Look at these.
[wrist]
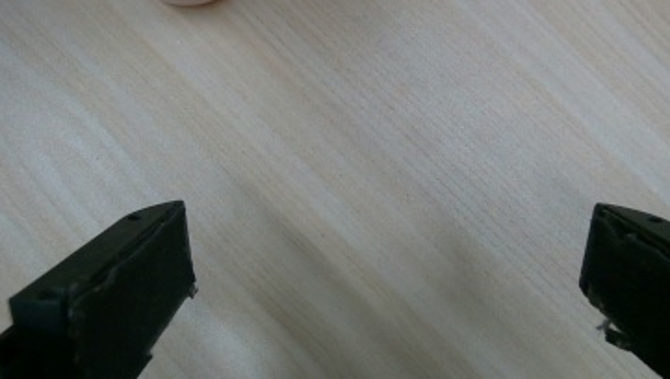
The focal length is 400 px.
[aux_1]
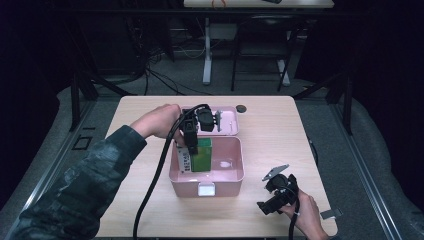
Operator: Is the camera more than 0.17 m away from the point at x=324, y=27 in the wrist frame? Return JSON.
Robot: {"value": false}
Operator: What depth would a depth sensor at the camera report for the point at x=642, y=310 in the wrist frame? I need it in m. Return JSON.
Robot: {"value_m": 0.07}
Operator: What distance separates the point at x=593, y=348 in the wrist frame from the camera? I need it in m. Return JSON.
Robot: {"value_m": 0.12}
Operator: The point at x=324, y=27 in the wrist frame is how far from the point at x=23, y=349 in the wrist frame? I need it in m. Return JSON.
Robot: {"value_m": 0.11}
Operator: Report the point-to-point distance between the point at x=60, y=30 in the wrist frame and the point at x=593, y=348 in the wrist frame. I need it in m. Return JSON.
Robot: {"value_m": 0.20}
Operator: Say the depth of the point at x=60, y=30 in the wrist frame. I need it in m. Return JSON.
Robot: {"value_m": 0.13}
